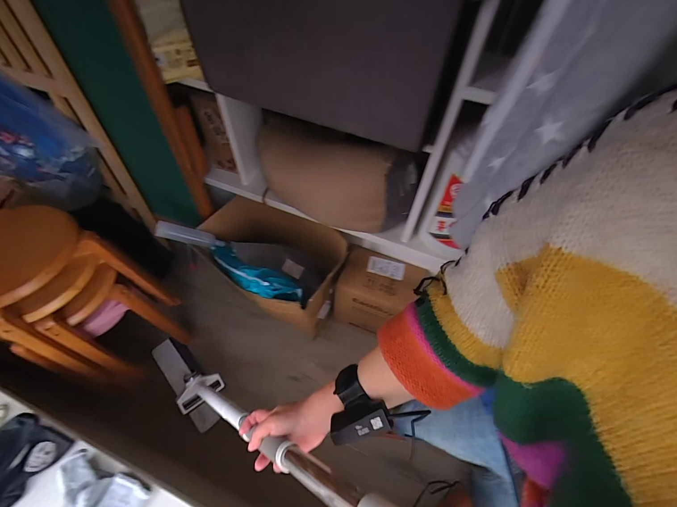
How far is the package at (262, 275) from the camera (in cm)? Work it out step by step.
Edge pixels: (210, 251), (302, 299)
Real size ≈ 34.2 cm
Size in pixels = sqrt((302 - 210)^2 + (299 - 251)^2) = 104 px
Focal length ≈ 300 px
Depth = focal length * real size / size in pixels = 300 * 34.2 / 104 = 98.7 cm
